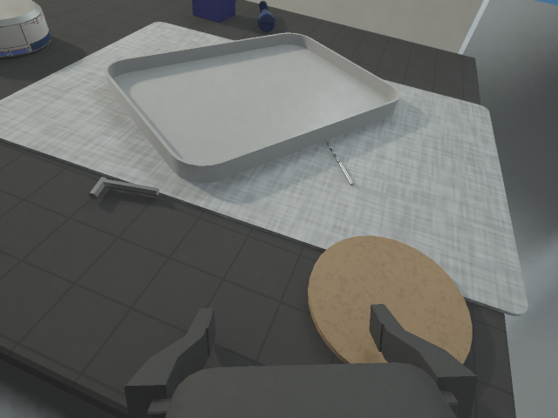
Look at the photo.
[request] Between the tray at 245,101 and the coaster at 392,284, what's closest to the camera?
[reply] The coaster is closer.
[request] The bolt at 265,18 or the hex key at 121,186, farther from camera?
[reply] I think the bolt.
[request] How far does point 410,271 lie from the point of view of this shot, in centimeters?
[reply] Maybe 20.7 centimeters.
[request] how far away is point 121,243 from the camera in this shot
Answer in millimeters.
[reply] Close to 204 millimeters.
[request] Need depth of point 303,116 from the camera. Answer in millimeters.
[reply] Somewhere near 316 millimeters.
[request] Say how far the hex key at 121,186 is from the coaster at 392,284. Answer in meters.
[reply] They're about 0.181 meters apart.
